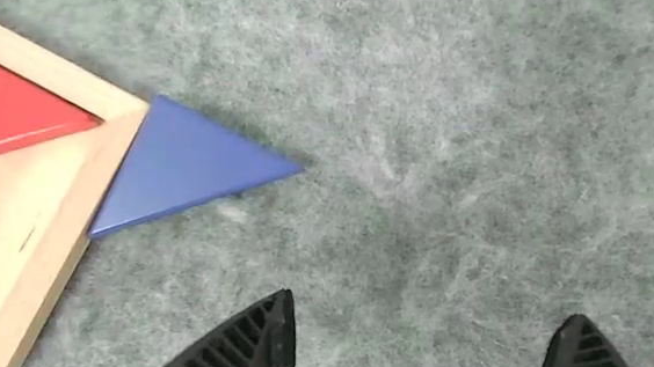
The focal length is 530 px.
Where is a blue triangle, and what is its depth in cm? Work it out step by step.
Position in the image: (186, 168)
Edges: (161, 95), (196, 205)
Size in the image = √((196 - 161)² + (205 - 95)²) = 115 px
True size ≈ 3.5 cm
Depth = focal length · true size / size in the image = 530 · 3.5 / 115 = 16.1 cm
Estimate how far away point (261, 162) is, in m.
0.163
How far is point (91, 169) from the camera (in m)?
0.163
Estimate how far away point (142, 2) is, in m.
0.175
